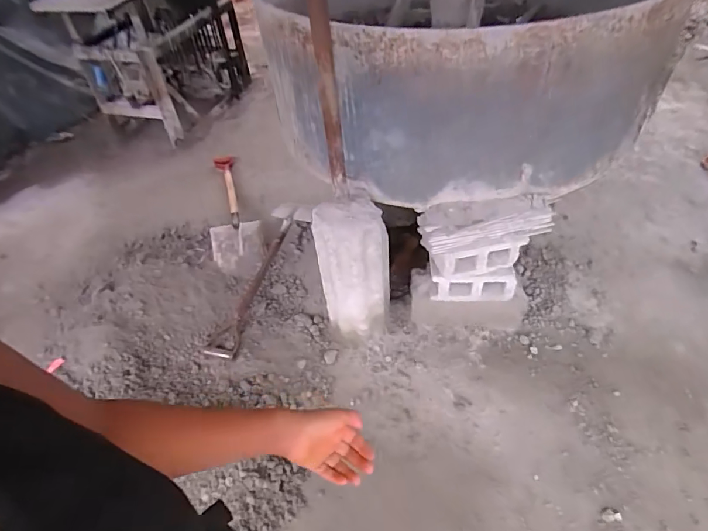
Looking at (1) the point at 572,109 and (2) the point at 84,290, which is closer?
(1) the point at 572,109

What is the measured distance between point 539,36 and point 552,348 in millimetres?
1042

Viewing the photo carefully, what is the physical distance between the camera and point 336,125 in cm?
110.8

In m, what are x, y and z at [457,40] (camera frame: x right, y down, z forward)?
(0.233, -0.505, 0.982)

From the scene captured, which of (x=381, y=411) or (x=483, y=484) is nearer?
(x=483, y=484)

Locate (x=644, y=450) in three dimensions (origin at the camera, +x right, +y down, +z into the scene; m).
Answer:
(0.844, 0.538, 1.271)

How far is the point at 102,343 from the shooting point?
1517mm

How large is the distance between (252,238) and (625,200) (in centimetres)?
170.0

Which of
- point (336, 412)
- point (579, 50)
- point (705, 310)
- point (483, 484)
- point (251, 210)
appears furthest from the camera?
point (251, 210)

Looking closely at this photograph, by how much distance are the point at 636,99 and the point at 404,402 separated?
1120 mm

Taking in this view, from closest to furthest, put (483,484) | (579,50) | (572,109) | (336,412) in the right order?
(336,412)
(579,50)
(572,109)
(483,484)

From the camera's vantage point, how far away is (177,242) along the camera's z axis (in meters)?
2.060

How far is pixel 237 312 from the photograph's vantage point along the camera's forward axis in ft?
5.628

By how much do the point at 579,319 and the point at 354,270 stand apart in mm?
916

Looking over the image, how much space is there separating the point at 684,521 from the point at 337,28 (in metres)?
1.546

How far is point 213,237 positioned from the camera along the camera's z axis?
1.943m

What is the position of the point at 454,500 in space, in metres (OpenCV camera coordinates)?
(0.288, 0.671, 1.248)

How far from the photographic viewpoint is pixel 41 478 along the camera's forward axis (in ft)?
0.690

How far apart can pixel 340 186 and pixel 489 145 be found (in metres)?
0.416

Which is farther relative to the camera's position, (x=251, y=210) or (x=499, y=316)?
(x=251, y=210)

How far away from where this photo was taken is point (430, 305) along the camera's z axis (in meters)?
1.581

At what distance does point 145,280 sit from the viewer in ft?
5.805

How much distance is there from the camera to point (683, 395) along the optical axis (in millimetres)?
1365
